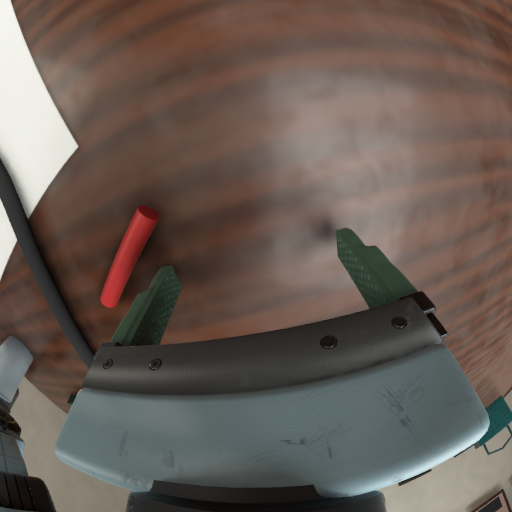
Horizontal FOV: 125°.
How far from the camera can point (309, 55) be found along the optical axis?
104mm

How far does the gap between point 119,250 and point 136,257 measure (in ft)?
0.044

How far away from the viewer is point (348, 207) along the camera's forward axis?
0.151 m

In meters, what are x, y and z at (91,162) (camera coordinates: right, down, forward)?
(-0.115, -0.065, 0.126)

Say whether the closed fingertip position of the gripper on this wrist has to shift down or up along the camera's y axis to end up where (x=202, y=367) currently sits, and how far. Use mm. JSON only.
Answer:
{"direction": "down", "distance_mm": 27}

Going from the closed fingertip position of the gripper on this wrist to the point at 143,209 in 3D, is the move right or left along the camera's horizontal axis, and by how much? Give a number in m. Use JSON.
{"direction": "left", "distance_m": 0.071}

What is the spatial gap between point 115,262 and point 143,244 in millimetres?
27

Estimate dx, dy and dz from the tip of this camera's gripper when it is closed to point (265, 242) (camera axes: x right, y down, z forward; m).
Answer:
(0.008, -0.012, 0.007)

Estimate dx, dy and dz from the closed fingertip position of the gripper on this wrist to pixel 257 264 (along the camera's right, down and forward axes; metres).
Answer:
(0.002, 0.003, 0.015)

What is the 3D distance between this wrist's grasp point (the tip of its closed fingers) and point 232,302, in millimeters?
47

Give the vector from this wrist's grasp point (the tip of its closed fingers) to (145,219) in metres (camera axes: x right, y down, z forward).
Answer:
(-0.067, -0.026, -0.020)

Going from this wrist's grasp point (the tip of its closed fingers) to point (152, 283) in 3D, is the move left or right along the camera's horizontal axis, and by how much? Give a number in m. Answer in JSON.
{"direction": "left", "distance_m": 0.063}

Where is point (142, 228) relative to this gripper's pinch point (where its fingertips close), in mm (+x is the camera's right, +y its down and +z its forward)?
(-70, -20, -17)

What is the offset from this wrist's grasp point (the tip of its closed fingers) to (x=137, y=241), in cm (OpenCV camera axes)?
(-7.6, -1.3, -1.3)

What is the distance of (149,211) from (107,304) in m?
0.087

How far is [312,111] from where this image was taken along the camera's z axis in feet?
0.400

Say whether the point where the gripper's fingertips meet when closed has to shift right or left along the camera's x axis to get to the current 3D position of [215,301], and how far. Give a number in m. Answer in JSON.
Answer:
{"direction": "left", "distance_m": 0.031}

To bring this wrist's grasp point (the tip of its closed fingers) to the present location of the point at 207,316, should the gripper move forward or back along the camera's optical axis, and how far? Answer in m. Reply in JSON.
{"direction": "forward", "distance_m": 0.035}

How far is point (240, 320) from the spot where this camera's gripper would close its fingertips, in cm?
6.4

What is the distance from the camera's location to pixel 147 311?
0.367 feet
